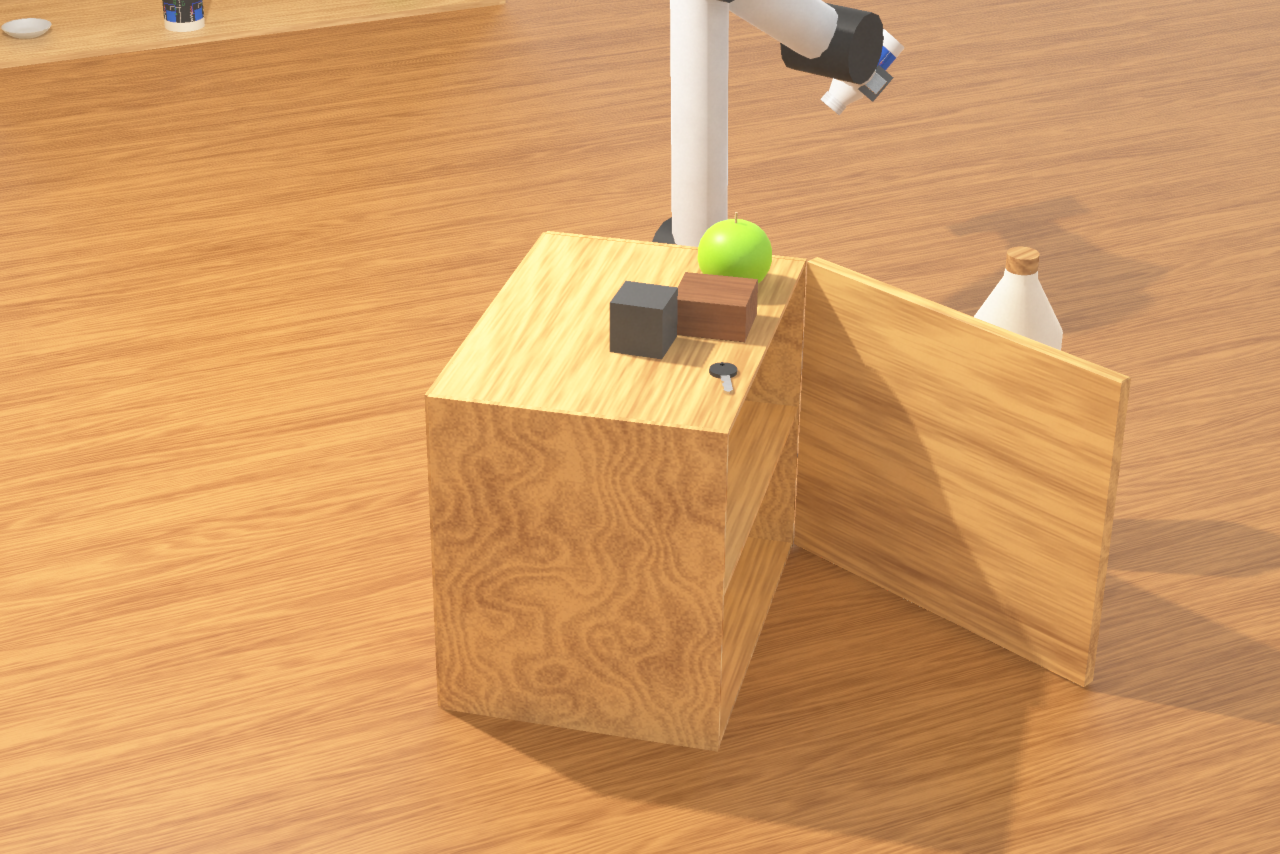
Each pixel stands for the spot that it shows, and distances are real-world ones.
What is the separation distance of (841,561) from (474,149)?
1.20 m

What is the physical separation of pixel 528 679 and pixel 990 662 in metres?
0.43

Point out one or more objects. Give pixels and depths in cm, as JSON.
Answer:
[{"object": "cube", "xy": [643, 319], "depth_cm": 186.4}]

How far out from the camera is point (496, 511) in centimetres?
184.8

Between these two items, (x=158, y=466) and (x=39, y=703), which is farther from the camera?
(x=158, y=466)

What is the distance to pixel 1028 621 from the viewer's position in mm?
2012

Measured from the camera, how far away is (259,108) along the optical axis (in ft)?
10.78

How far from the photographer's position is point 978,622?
205.7cm

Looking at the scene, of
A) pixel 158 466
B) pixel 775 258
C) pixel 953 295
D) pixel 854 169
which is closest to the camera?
pixel 775 258

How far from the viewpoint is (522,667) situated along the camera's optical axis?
1.92 meters

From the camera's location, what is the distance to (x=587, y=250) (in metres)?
2.08

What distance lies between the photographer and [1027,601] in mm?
2004

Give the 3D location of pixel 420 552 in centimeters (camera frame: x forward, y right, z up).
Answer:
(218.9, -21.6, -12.3)

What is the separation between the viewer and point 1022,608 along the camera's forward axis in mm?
2012

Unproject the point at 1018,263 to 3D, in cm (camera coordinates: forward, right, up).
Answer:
(206.2, 35.0, 15.1)

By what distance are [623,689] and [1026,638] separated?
38.5 centimetres

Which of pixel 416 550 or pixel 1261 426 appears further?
pixel 1261 426

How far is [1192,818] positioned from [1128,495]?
1.750 feet
